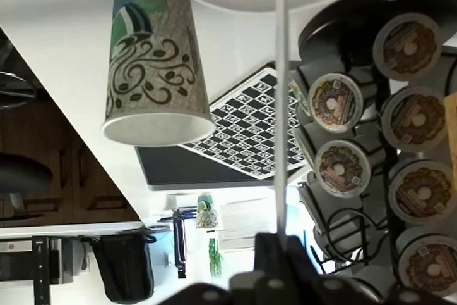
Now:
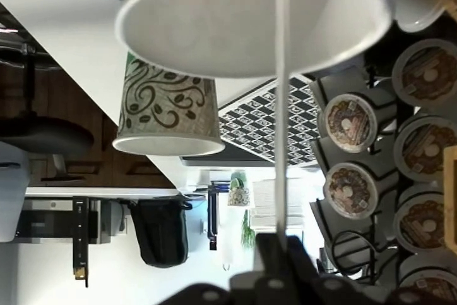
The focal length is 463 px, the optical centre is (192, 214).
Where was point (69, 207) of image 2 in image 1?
[28, 248]
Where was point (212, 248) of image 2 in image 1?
[181, 276]
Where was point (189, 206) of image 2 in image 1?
[153, 239]
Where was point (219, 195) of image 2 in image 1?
[185, 221]
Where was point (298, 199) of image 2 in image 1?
[263, 219]
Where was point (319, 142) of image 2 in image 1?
[304, 128]
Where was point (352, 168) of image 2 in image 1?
[342, 144]
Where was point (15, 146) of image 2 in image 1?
out of view
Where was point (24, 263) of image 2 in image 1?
out of view
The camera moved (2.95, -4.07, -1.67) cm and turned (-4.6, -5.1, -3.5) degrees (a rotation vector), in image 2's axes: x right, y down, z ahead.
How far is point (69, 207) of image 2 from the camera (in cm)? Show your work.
In image 1: (28, 248)
Lens distortion: small
With the camera's turn undone = (28, 248) rotated by (4.6, 5.1, 3.5) degrees = (73, 202)
Parallax in y = 202 − 207 = -5 px, too small to triangulate
Estimated depth ≈ 324.7 cm
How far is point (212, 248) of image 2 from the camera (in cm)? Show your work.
In image 1: (181, 276)
Lens distortion: small
With the camera's turn undone = (181, 276) rotated by (4.6, 5.1, 3.5) degrees = (220, 239)
Parallax in y = 239 − 248 = -9 px, too small to triangulate
Estimated depth ≈ 202.9 cm
